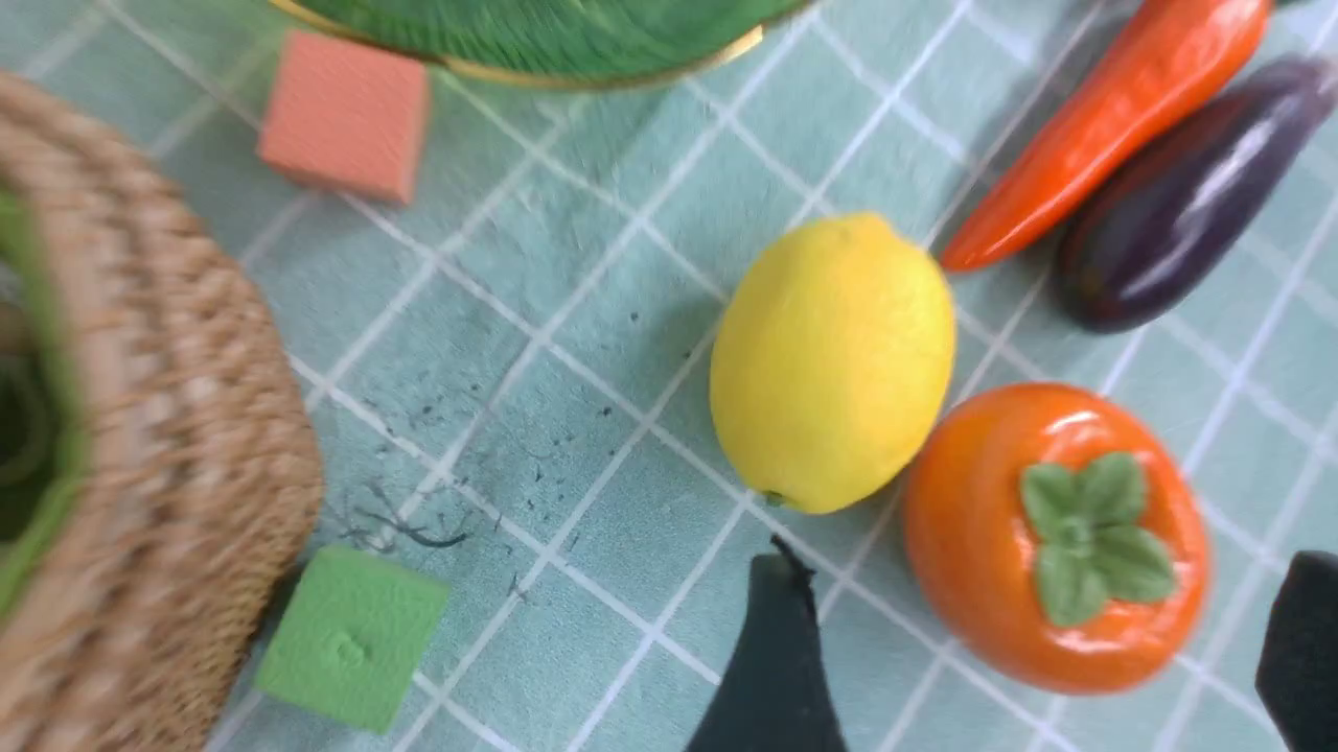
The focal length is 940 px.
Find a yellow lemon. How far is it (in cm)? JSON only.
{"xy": [832, 361], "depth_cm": 23.7}
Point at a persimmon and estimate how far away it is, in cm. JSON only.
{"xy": [983, 563], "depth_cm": 24.8}
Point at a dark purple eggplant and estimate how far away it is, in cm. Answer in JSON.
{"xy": [1193, 200], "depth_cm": 30.1}
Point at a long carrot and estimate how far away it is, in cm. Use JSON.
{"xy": [1107, 125], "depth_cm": 31.5}
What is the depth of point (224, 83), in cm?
28.2
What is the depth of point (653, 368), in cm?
29.4
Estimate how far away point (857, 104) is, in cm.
32.8
